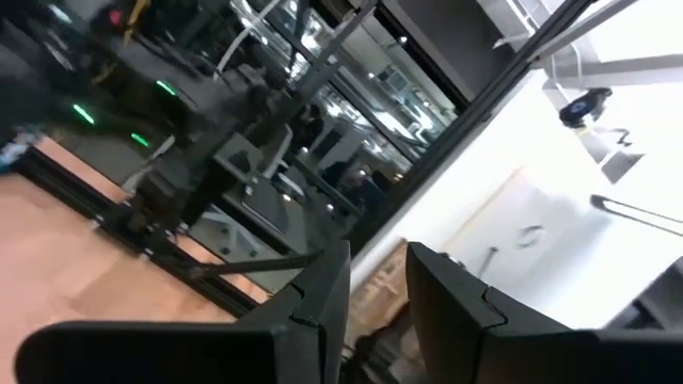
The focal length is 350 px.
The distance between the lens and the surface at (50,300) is 19 in.
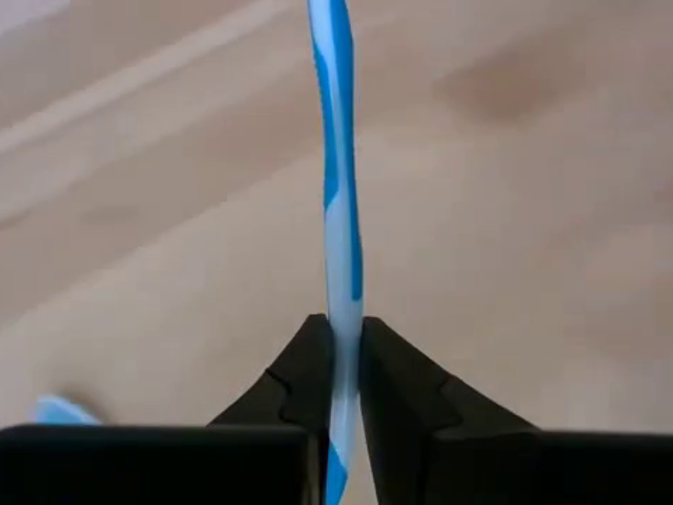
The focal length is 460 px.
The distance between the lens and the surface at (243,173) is 10 in.
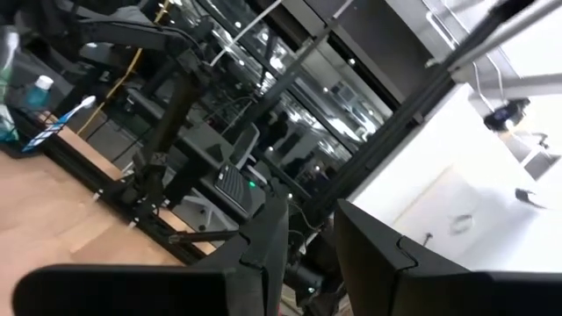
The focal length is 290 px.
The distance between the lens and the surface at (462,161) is 121 in.
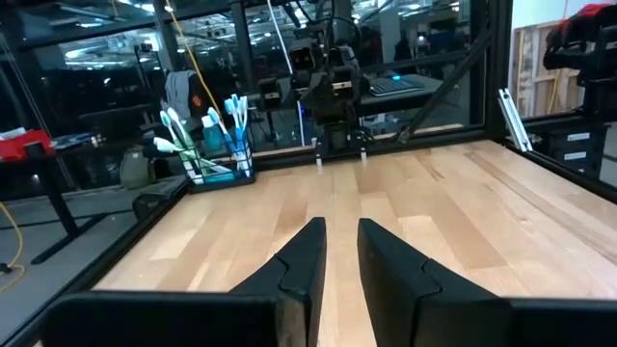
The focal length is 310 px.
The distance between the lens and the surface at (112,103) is 143 in.
